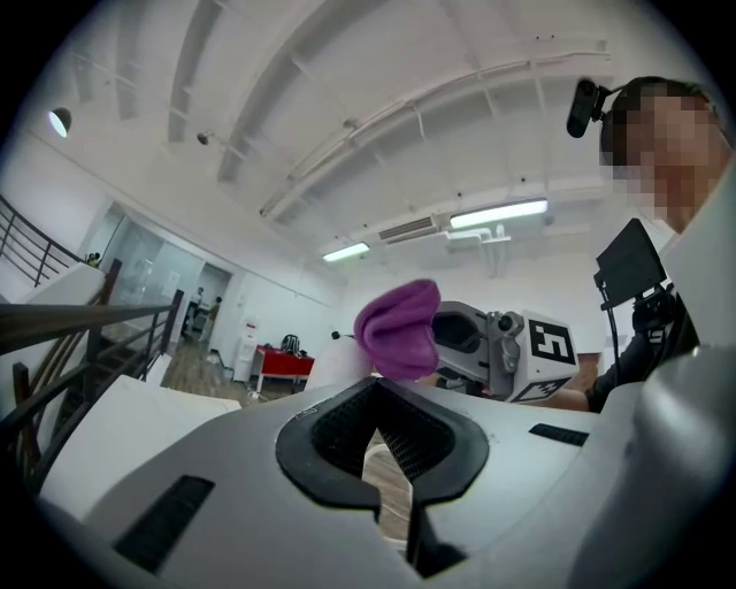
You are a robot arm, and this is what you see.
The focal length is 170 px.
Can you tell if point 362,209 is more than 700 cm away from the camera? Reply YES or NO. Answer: NO
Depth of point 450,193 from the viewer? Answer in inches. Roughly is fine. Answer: It's roughly 93 in from the lens.
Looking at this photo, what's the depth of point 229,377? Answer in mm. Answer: 2677 mm, roughly.
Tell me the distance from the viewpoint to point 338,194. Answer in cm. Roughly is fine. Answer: Looks like 291 cm.
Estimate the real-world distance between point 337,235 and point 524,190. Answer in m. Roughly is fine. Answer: Approximately 3.74 m.
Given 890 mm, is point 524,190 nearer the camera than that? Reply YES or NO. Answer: NO
